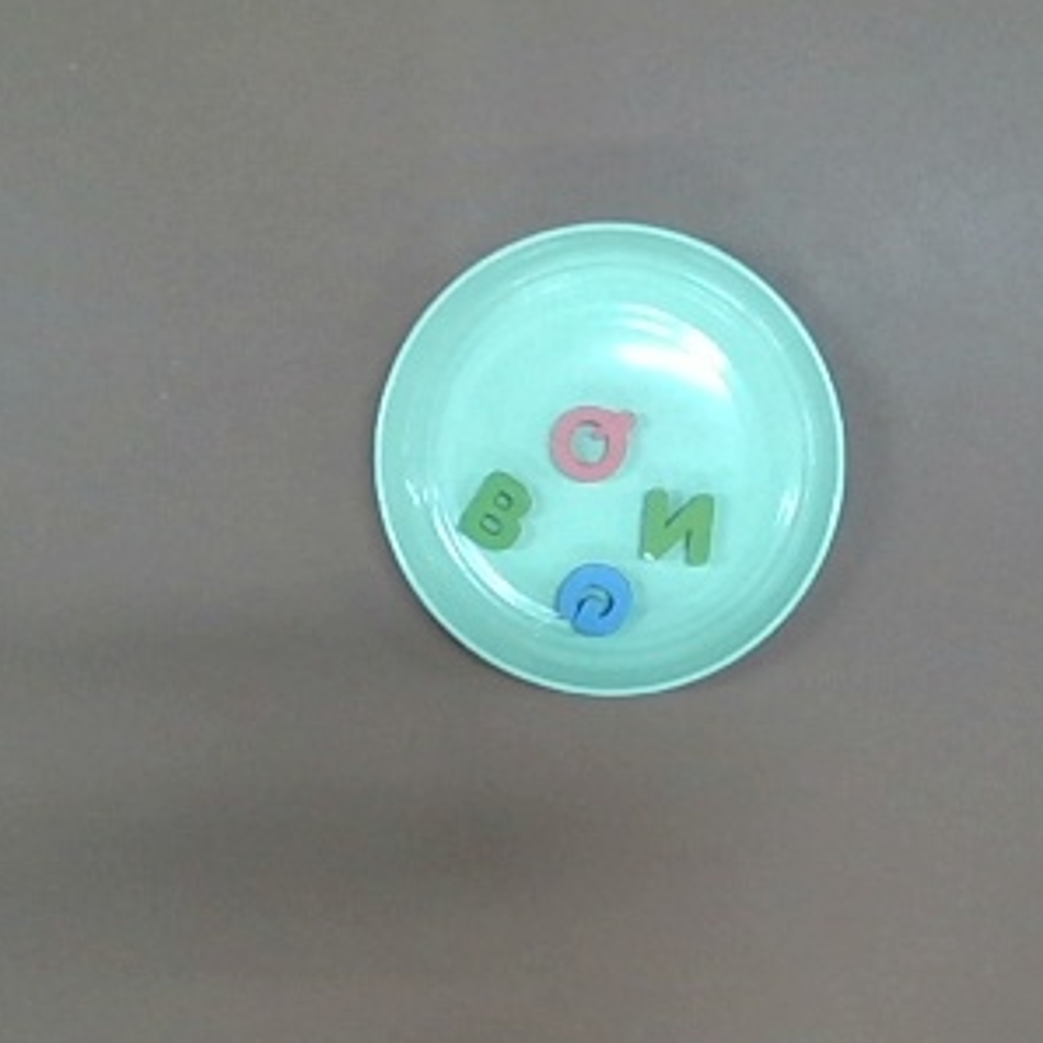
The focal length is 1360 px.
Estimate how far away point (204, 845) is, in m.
0.63
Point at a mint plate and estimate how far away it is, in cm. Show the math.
Position in the image: (446, 323)
Edge pixels: (376, 462), (845, 462)
Size in the image = 845 - 376 = 469 px
Physical size ≈ 19.8 cm
Distance from the camera = focal length * physical size / size in the image = 1360 * 19.8 / 469 = 57.4 cm
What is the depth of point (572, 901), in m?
0.63
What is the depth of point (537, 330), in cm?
58.0
